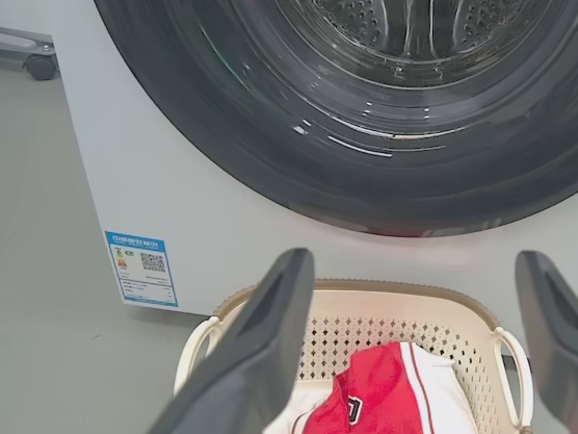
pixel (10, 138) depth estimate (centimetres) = 93
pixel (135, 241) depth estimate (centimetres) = 62
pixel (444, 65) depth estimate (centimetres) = 44
